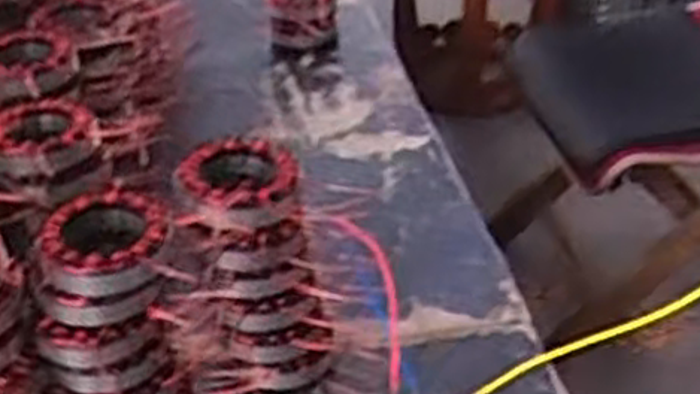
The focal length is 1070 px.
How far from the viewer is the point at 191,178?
73.7 centimetres

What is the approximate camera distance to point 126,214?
71.4 centimetres

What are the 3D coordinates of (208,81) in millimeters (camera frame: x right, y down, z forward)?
(-164, -132, 1220)

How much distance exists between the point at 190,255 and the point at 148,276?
0.164 feet

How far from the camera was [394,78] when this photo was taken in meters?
1.223

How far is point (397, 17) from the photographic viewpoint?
7.379ft

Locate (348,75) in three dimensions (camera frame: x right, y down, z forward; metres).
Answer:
(-0.003, -0.139, 1.237)

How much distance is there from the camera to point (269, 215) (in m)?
0.724

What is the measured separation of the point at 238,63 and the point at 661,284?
70.5 centimetres

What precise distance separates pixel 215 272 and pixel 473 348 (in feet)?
0.785

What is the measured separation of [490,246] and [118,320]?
1.287ft

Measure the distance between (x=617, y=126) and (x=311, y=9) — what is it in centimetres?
44.5

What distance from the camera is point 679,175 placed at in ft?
4.822

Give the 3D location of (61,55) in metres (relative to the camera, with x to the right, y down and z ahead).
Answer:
(-0.251, -0.123, 0.918)

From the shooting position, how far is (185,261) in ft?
2.397

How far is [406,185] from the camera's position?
1062mm

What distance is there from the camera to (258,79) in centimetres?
124.6

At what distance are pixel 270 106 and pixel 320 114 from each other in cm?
7.2
